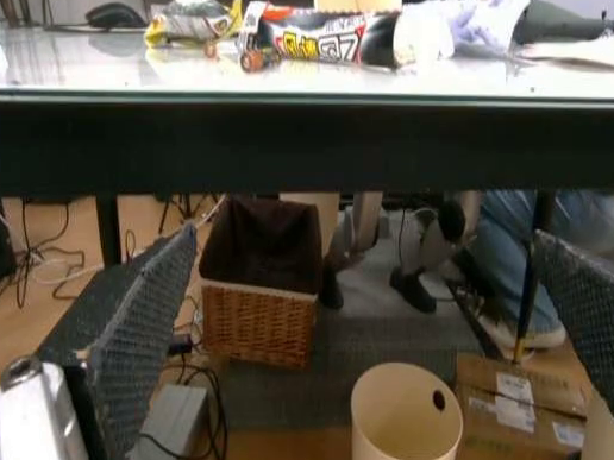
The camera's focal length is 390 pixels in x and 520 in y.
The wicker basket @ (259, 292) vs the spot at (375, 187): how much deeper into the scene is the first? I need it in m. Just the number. 0.789
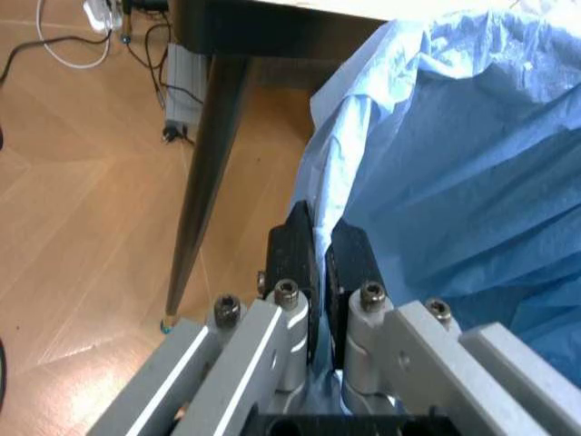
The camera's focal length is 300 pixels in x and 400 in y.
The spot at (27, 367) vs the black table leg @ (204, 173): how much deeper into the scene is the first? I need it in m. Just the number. 0.263
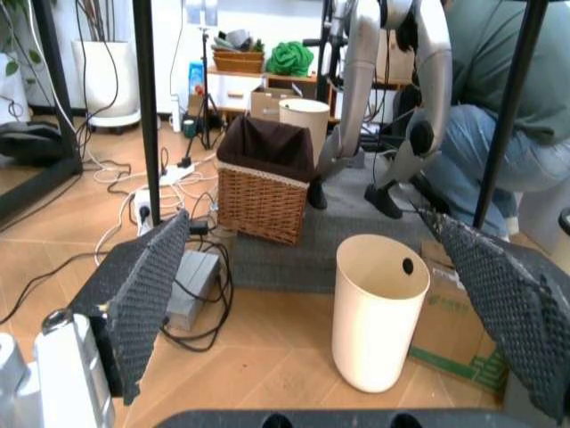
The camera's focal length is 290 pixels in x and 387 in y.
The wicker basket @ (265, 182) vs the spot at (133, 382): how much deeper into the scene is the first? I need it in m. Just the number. 0.884
